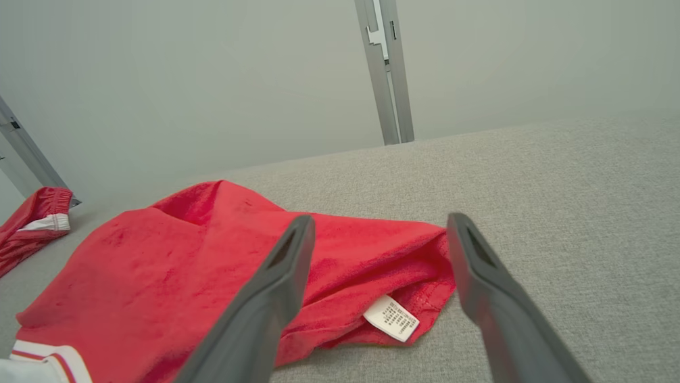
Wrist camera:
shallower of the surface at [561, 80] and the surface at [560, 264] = The surface at [560, 264].
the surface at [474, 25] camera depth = 0.640 metres.
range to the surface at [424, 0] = 0.637 metres.
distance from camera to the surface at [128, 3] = 0.745 metres.
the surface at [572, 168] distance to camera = 0.319 metres.
